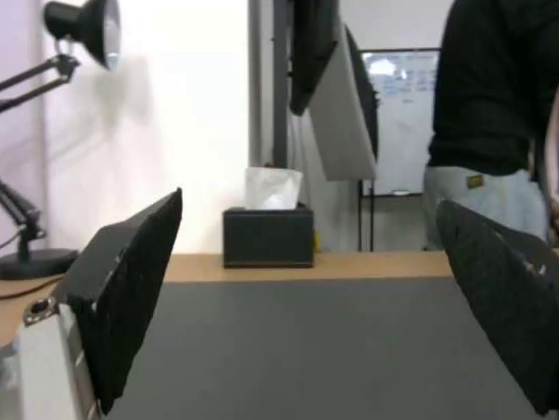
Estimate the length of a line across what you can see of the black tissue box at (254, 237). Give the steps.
True size ≈ 19.5 cm
Edge pixels: (223, 237), (313, 237)
Size in pixels = 313 - 223 = 90 px
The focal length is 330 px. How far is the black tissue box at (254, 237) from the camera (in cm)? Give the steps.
Distance from the camera = focal length * true size / size in pixels = 330 * 19.5 / 90 = 71.5 cm
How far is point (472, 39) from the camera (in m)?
1.096
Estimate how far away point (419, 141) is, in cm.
276.2
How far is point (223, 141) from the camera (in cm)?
85.5
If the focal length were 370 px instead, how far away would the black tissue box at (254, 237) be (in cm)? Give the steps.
Distance from the camera = focal length * true size / size in pixels = 370 * 19.5 / 90 = 80.2 cm
